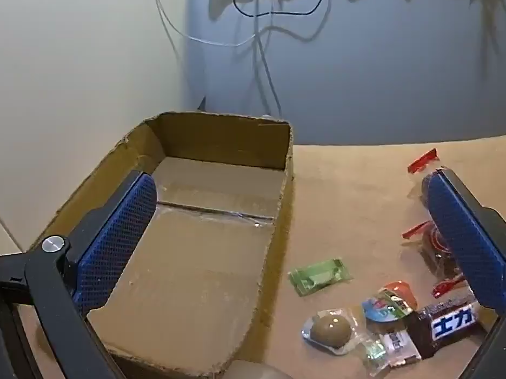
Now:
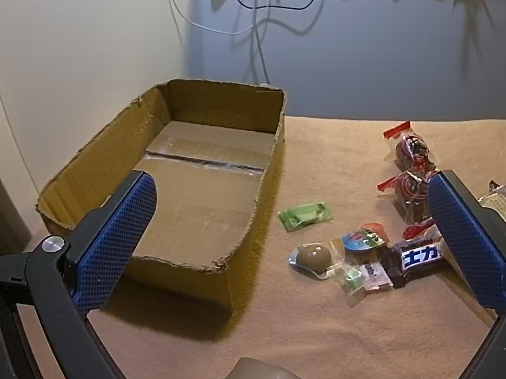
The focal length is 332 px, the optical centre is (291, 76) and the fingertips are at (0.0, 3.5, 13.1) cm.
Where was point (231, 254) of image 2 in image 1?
[233, 350]
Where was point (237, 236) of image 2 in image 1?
[242, 315]
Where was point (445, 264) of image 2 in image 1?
[479, 327]
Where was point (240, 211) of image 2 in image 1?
[244, 275]
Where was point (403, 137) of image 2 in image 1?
[429, 170]
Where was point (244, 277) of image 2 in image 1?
[251, 354]
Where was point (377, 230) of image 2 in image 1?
[403, 292]
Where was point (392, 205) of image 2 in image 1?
[419, 256]
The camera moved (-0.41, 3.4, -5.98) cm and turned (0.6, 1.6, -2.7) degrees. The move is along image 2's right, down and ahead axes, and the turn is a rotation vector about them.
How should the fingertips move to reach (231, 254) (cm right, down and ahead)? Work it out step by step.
Same point in image 1: (233, 350)
Lens distortion: too large to triangulate
Estimated depth ≈ 17.4 cm
Right of the camera ≈ -3.6 cm
Down from the camera ≈ 10.5 cm
Offset = (right, down, depth) − fingertips = (-3.6, 10.5, 17.4) − (0.0, 3.5, 13.1) = (-3.6, 7.0, 4.3) cm
Is that point where the fingertips would close? no
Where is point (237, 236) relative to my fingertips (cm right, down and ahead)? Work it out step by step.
Same point in image 1: (242, 315)
Lens distortion: too large to triangulate
Estimated depth ≈ 25.7 cm
Right of the camera ≈ -4.7 cm
Down from the camera ≈ 13.6 cm
Offset = (right, down, depth) − fingertips = (-4.7, 13.6, 25.7) − (0.0, 3.5, 13.1) = (-4.7, 10.1, 12.6) cm
Is that point where the fingertips would close? no
